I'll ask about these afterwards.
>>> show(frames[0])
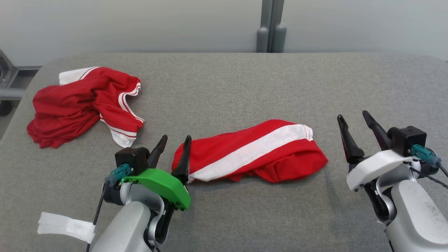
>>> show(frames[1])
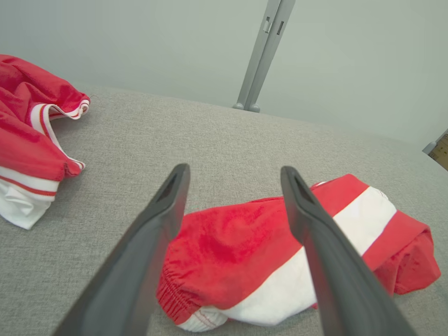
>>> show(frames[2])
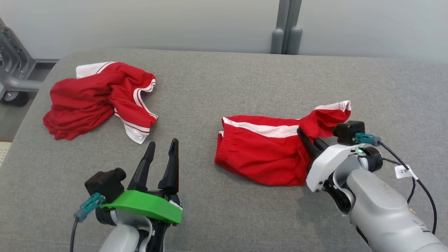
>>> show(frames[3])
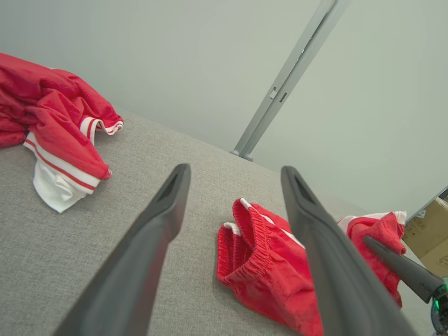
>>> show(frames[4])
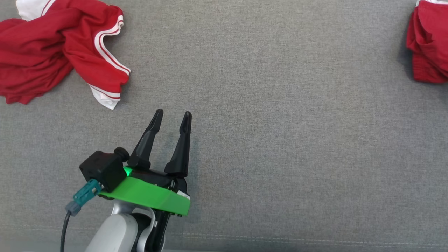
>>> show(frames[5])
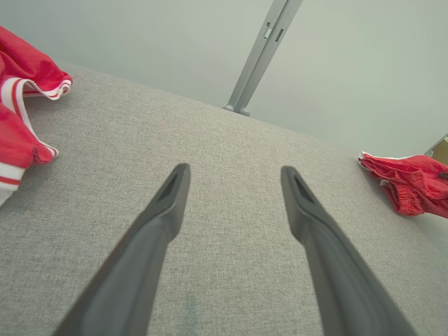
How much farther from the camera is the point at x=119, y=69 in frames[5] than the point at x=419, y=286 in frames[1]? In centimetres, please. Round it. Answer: 36 centimetres
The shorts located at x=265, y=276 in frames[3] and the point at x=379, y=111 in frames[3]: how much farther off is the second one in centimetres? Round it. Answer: 55 centimetres
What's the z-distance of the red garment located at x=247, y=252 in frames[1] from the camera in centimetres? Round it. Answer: 16 centimetres
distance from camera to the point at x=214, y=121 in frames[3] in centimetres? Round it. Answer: 70 centimetres
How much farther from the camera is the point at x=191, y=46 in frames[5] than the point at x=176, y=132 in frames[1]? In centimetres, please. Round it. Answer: 24 centimetres
